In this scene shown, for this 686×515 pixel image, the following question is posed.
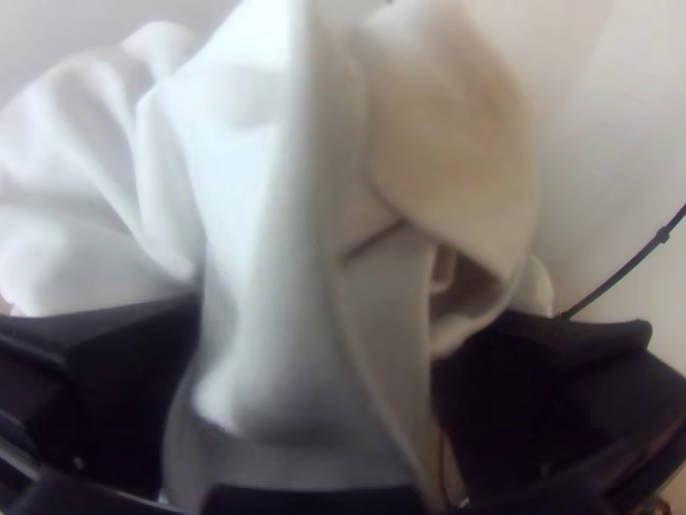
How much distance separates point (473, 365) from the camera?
78 millimetres

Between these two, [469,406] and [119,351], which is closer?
[119,351]

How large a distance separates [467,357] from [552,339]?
29mm

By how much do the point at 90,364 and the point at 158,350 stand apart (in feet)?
0.08

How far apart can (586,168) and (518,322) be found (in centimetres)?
129.3

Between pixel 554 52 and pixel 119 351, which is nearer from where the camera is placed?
pixel 119 351

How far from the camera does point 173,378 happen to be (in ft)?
0.26

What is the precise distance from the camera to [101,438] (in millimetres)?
47

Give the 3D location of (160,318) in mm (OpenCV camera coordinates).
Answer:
(-44, 16, 71)

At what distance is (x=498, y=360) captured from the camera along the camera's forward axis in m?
0.07

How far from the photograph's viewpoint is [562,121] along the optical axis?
3.180 feet

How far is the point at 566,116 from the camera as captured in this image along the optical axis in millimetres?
948

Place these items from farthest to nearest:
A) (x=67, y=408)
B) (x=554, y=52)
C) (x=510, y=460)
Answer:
(x=554, y=52), (x=510, y=460), (x=67, y=408)

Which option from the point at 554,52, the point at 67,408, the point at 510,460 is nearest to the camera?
the point at 67,408

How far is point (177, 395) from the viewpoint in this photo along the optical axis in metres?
0.08

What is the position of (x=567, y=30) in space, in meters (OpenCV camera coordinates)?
(0.673, -0.613, 0.601)

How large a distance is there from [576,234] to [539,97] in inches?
21.79

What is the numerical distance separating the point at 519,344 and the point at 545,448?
2.5cm

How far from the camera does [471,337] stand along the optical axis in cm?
7.7

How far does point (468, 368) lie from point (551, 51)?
3.288 ft

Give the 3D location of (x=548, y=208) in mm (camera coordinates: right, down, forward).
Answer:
(837, -171, 1129)

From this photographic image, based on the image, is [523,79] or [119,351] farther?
[523,79]

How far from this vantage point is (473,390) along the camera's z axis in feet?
0.26
